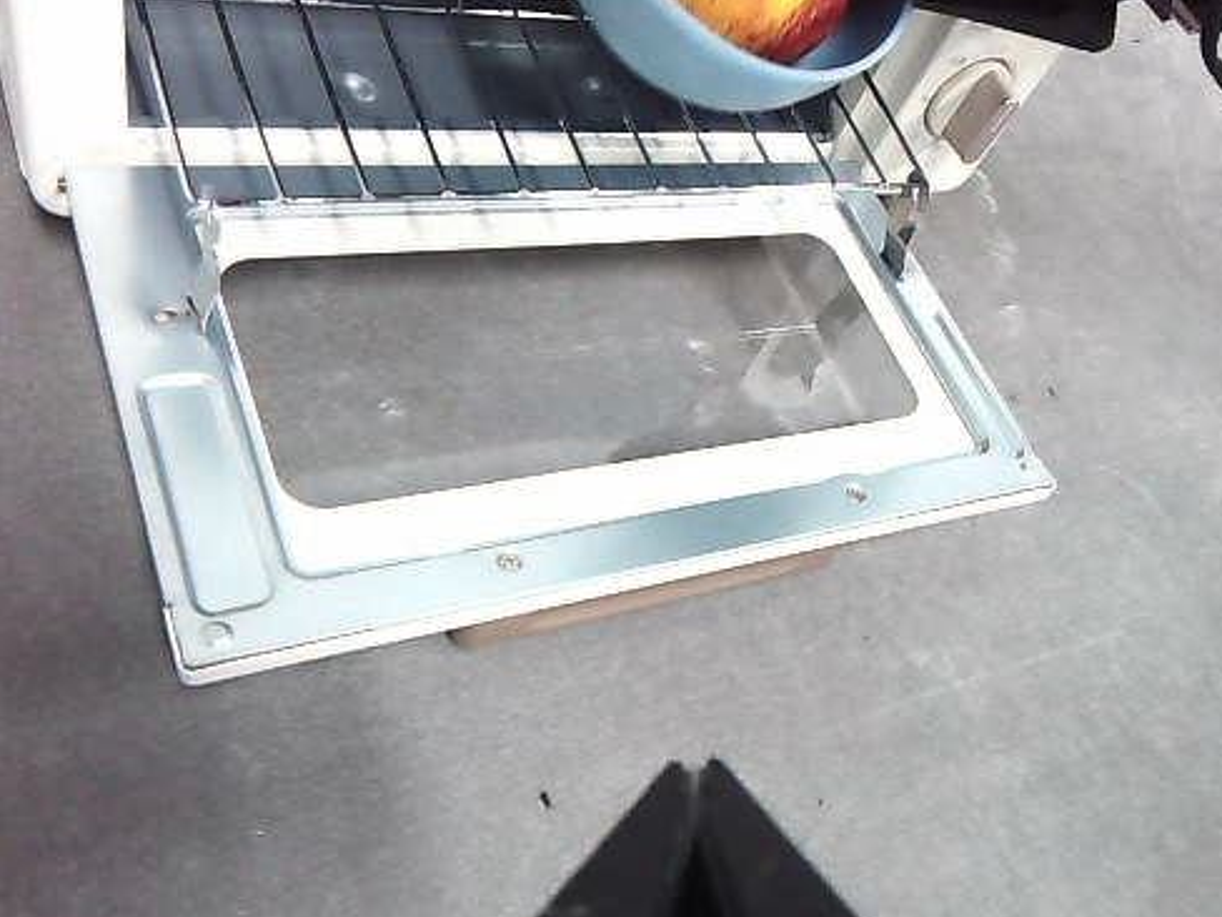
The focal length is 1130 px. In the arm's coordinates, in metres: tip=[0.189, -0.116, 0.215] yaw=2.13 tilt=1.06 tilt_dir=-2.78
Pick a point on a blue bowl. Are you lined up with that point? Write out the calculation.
Blue bowl: pixel (642, 21)
Spot straight below the gripper: below the picture
Error right in the picture ≈ 0.003 m
Error up in the picture ≈ 0.265 m
Picture right, in the arm's axes = (cos(yaw), sin(yaw)) = (cos(2.13), sin(2.13)) = (-0.531, 0.848)
Picture up, in the arm's axes = (-sin(yaw), cos(yaw)) = (-0.848, -0.531)
Move = error right × picture right + error up × picture up = 0.003 × (-0.531, 0.848) + 0.265 × (-0.848, -0.531) = (-0.226, -0.138) m
New position = tip + move = (0.189, -0.116) + (-0.226, -0.138) = (-0.037, -0.254) m
Distance to move = √((-0.226)² + (-0.138)²) = 0.265 m
Lined up (within 0.02 m)? 0.265 ≥ 0.02, so no
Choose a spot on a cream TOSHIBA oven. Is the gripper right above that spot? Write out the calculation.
Cream TOSHIBA oven: pixel (487, 329)
Spot straight below the gripper: below the picture
Error right in the picture ≈ -0.018 m
Error up in the picture ≈ 0.253 m
Picture right, in the arm's axes = (cos(yaw), sin(yaw)) = (cos(2.13), sin(2.13)) = (-0.531, 0.848)
Picture up, in the arm's axes = (-sin(yaw), cos(yaw)) = (-0.848, -0.531)
Move = error right × picture right + error up × picture up = -0.018 × (-0.531, 0.848) + 0.253 × (-0.848, -0.531) = (-0.205, -0.150) m
New position = tip + move = (0.189, -0.116) + (-0.205, -0.150) = (-0.016, -0.266) m
Distance to move = √((-0.205)² + (-0.150)²) = 0.254 m
Lined up (within 0.02 m)? 0.254 ≥ 0.02, so no
